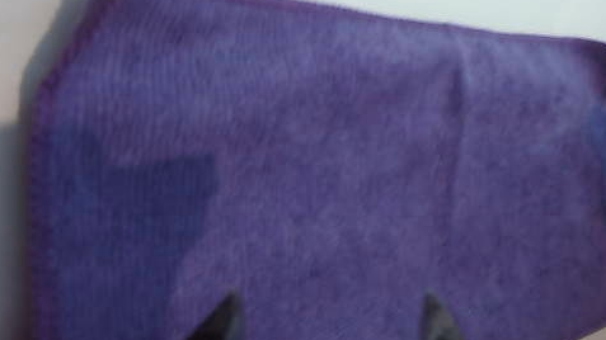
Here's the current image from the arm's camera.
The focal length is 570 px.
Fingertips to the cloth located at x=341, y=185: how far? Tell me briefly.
Measured from the fingertips, the cloth is 104 mm away.
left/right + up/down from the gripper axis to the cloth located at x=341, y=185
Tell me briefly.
Move the gripper 8 mm left and 47 mm down.
